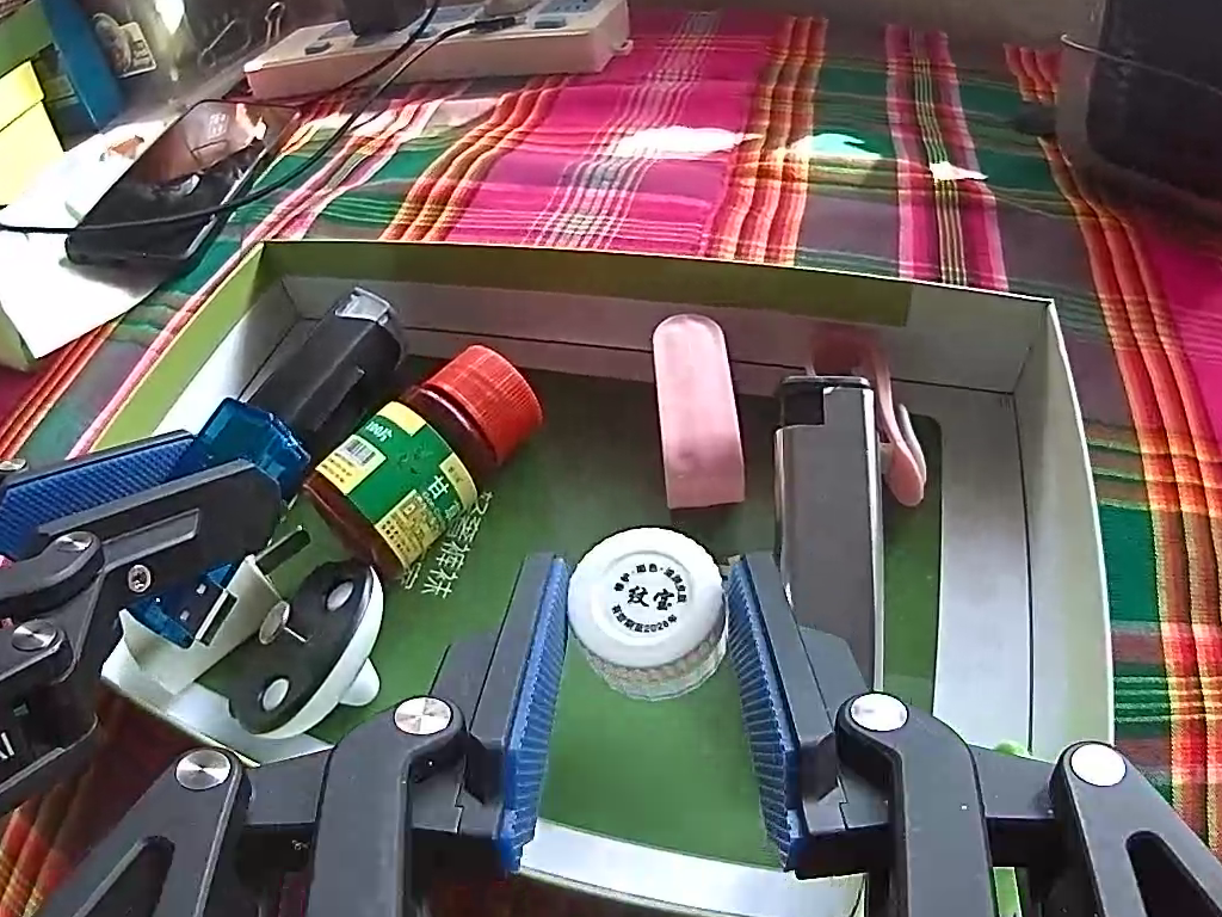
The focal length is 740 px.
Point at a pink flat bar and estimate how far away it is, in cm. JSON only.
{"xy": [699, 414], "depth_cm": 16.6}
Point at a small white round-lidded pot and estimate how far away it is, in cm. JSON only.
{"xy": [648, 605], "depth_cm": 11.9}
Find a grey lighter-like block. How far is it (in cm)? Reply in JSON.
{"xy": [831, 486], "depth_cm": 14.7}
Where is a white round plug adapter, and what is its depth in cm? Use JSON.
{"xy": [312, 653], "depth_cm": 13.1}
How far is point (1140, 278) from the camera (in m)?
0.225
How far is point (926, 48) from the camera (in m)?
0.382
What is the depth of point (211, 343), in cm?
20.2
